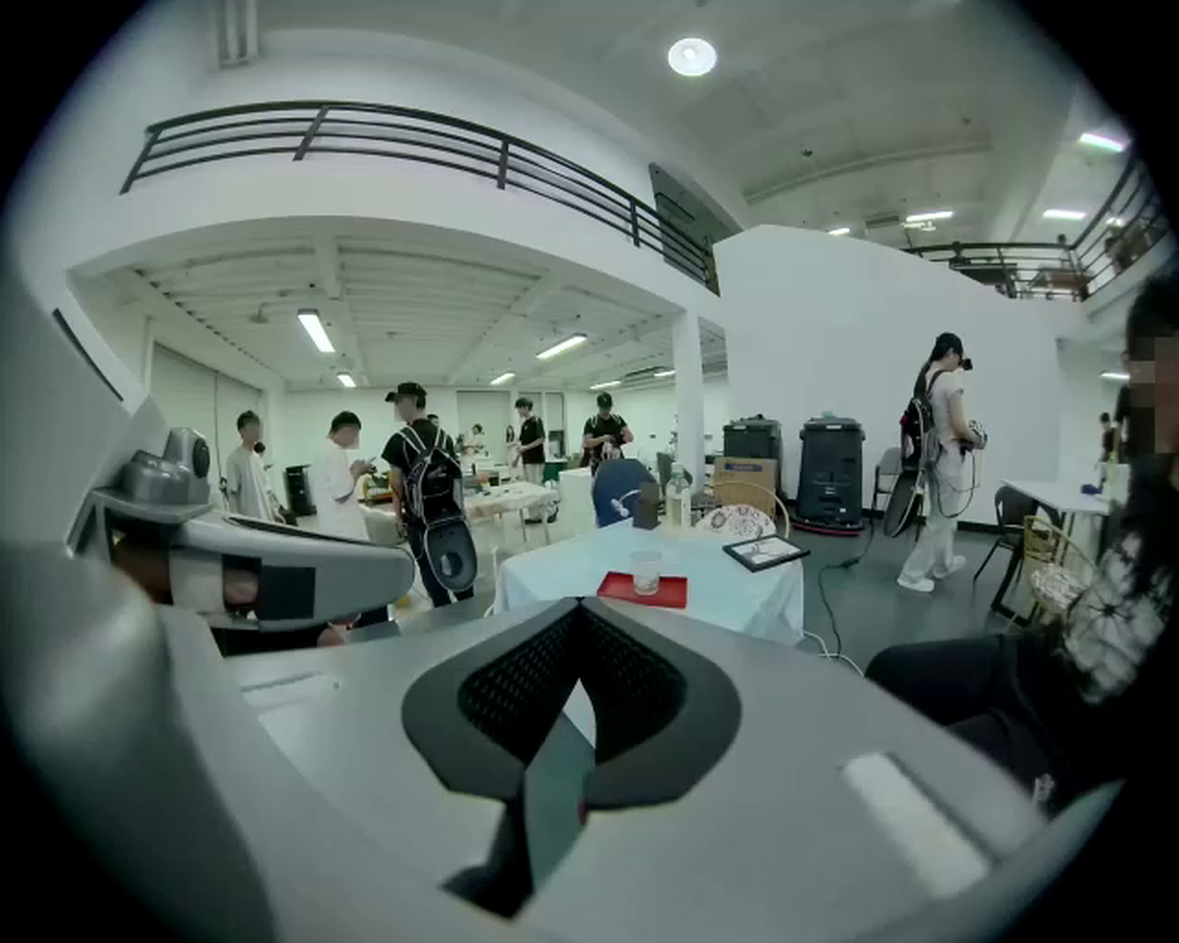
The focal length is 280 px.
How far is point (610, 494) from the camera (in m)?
1.635
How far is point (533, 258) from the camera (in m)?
1.764
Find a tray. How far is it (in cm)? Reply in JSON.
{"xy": [618, 592], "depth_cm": 60.3}
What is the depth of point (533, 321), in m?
3.489
